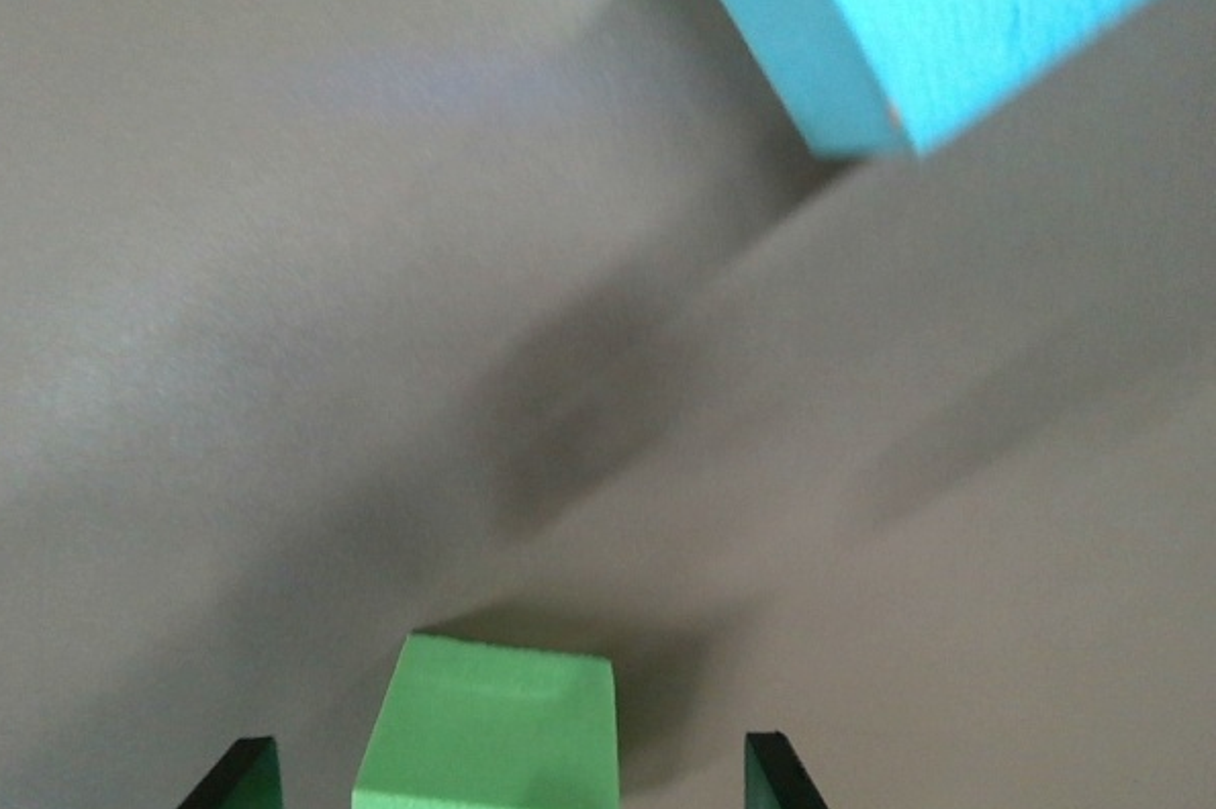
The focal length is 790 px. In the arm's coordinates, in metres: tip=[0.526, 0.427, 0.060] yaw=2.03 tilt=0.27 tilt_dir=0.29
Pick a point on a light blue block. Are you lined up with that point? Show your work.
Light blue block: at (930, 35)
Where the gripper would land: (535, 592)
Error right in the image ≈ 0.064 m
Error up in the image ≈ 0.131 m
Image right, in the arm's axes = (cos(yaw), sin(yaw)) = (cos(2.03), sin(2.03)) = (-0.443, 0.896)
Image up, in the arm's axes = (-sin(yaw), cos(yaw)) = (-0.896, -0.443)
Move = error right × image right + error up × image up = 0.064 × (-0.443, 0.896) + 0.131 × (-0.896, -0.443) = (-0.146, -0.001) m
Target = tip + move = (0.526, 0.427) + (-0.146, -0.001) = (0.380, 0.426) m
Distance to move = √((-0.146)² + (-0.001)²) = 0.146 m
Lined up (within 0.02 m)? 0.146 ≥ 0.02, so no
